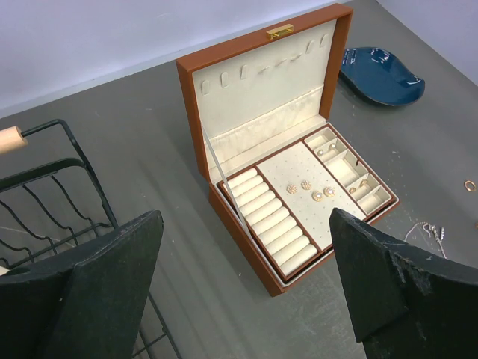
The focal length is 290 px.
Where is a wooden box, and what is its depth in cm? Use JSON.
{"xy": [258, 89], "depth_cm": 37.6}
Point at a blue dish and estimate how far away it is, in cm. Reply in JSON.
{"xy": [374, 72], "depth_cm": 62.1}
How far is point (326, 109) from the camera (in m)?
0.474
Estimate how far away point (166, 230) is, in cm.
43.4
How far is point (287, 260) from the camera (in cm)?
37.5
